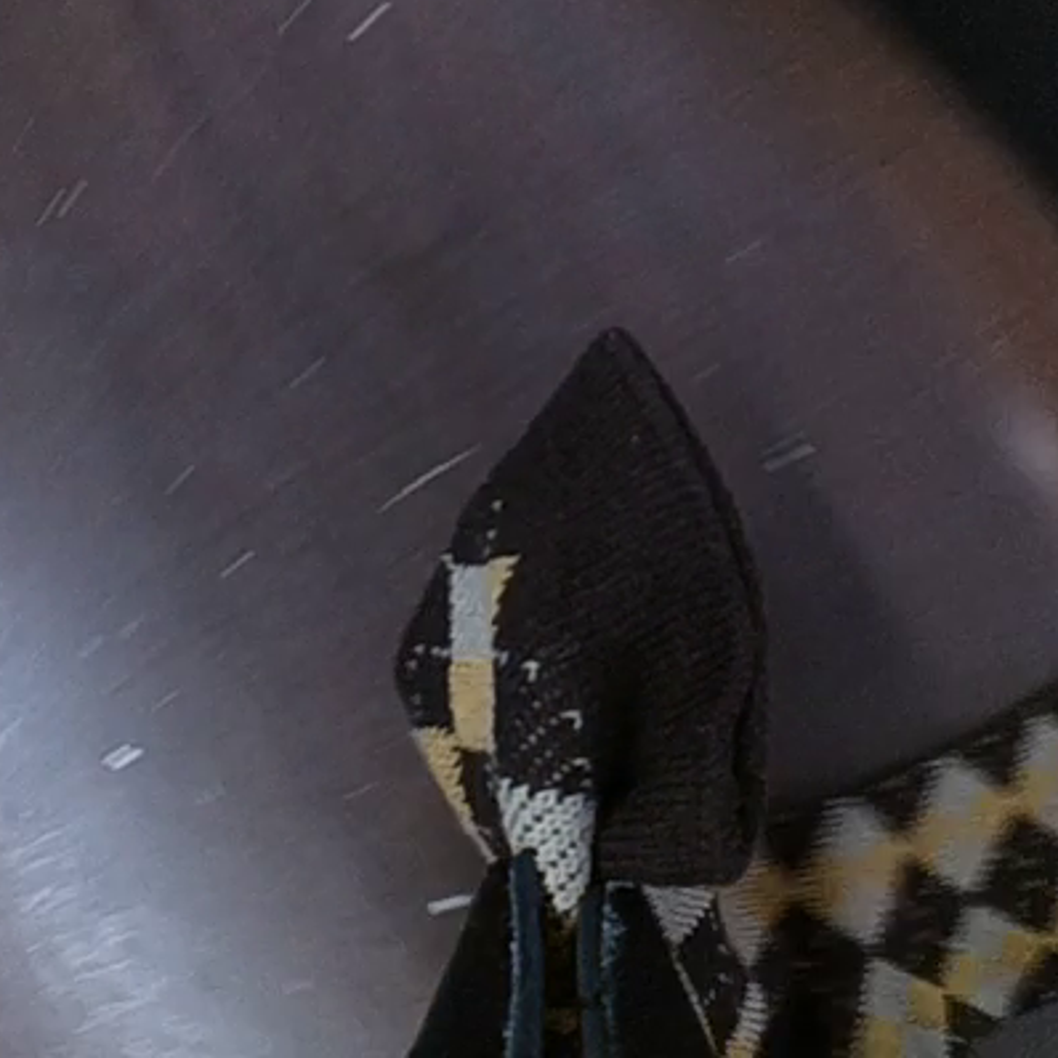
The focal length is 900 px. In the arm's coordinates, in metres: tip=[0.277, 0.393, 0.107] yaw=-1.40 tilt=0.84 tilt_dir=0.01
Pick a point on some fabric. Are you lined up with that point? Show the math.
Fabric: at (902, 913)
Going straight down, the gripper lands at: (562, 896)
Gap right in the picture ≈ 0.093 m
Gap up in the picture ≈ -0.022 m
Picture right, in the arm's axes = (cos(yaw), sin(yaw)) = (cos(-1.40), sin(-1.40)) = (0.170, -0.985)
Picture up, in the arm's axes = (-sin(yaw), cos(yaw)) = (0.985, 0.170)
Move = gap right × picture right + gap up × picture up = 0.093 × (0.170, -0.985) + (-0.022) × (0.985, 0.170) = (-0.006, -0.095) m
Goal = tip + move = (0.277, 0.393) + (-0.006, -0.095) = (0.271, 0.298) m
Length of the move = √((-0.006)² + (-0.095)²) = 0.095 m
Lined up (within 0.02 m)? 0.095 ≥ 0.02, so no
